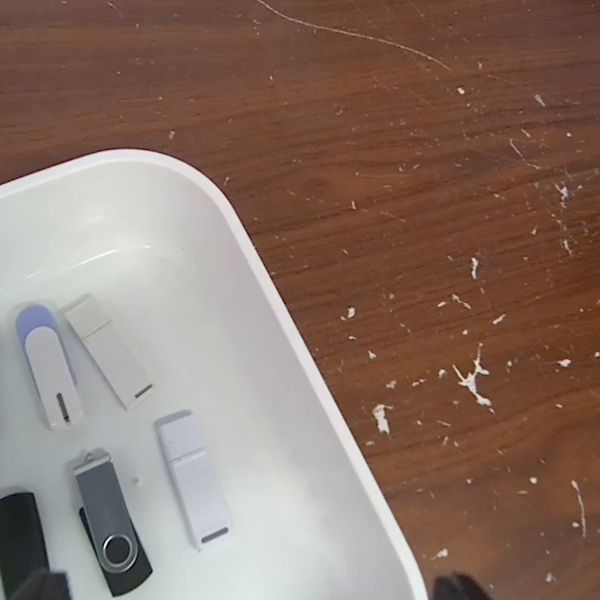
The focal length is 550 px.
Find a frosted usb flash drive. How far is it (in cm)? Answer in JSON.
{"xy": [86, 316], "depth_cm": 28.3}
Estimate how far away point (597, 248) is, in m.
0.356
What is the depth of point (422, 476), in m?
0.287
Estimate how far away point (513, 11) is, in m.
0.419
